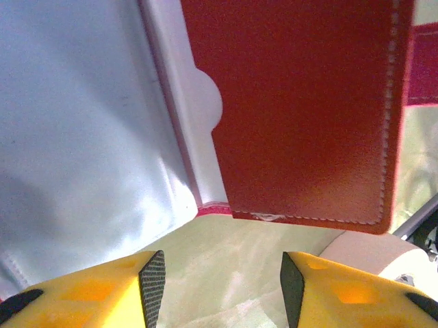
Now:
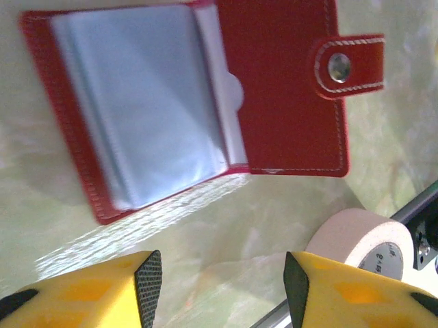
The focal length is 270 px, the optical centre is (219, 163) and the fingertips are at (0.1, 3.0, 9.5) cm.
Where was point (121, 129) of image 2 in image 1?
out of view
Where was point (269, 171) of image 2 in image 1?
[262, 217]
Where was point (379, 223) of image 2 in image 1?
[389, 250]
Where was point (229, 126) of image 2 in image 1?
[198, 152]
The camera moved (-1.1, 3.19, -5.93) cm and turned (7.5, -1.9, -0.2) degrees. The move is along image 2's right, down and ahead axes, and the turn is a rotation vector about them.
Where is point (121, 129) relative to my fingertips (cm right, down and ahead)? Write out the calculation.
In image 1: out of view, so can't triangulate
Depth by eye: about 13.2 cm
Right of the camera = (x - centre x) * depth / focal length = (121 - 219) * 13.2 / 270 = -4.8 cm
Down from the camera = (y - centre y) * depth / focal length = (129 - 163) * 13.2 / 270 = -1.7 cm
From the fingertips = (right, down, depth) - fingertips = (-4.8, -1.7, 13.2) - (0.1, 3.0, 9.5) = (-4.9, -4.7, 3.7) cm
Between the fingers? no
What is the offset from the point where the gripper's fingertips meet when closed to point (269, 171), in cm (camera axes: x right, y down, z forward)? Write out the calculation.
In image 1: (262, 217)
Lens distortion: small
Without the rotation = (262, 217) rotated by (-7.5, 1.9, 0.2) degrees = (273, 256)
Parallax in y = 256 - 171 = 85 px
Pixels from centre = 256 - 163 = 93 px
Depth = (focal length * move down - pixels from centre * move ahead) / parallax = (270 * 3.19 - 93 * (-5.93)) / 85 = (861.3 - (-551.49)) / 85 = 1412.79 / 85 = 16.6 cm
Right of the camera = (x - centre x) * depth / focal length = (269 - 219) * 16.6 / 270 = 3.1 cm
Down from the camera = (y - centre y) * depth / focal length = (171 - 163) * 16.6 / 270 = 0.5 cm
From the fingertips = (right, down, depth) - fingertips = (3.1, 0.5, 16.6) - (0.1, 3.0, 9.5) = (3.0, -2.5, 7.1) cm
Between the fingers? no
